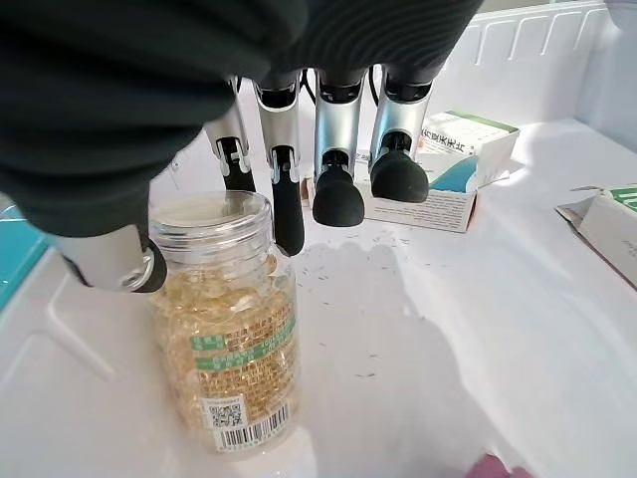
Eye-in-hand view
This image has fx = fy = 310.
Seen from the camera, of the point at (476,462) and the point at (323,233) the further one is the point at (323,233).
The image puts the point at (573,85) at a depth of 27.9 centimeters.
Relative to the point at (228,225), the point at (571,115) is further back by 20.9 centimeters.
The distance between the camera and the point at (539,60) comes out to 26.8 centimeters.
From the lens, the point at (509,17) is about 25.2 centimeters away.
